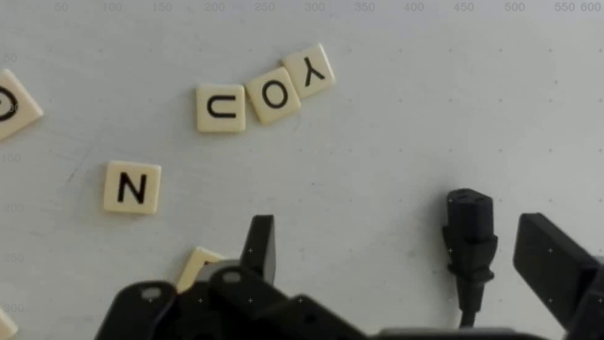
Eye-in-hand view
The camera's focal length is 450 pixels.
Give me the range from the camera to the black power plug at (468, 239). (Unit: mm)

209 millimetres

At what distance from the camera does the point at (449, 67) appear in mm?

219 millimetres

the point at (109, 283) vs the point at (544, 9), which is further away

the point at (544, 9)

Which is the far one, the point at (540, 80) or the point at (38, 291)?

the point at (540, 80)

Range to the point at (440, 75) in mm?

217 millimetres

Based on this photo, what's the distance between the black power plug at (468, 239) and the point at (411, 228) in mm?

27 millimetres

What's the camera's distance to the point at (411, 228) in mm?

219 millimetres

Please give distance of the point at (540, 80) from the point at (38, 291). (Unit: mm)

253 millimetres

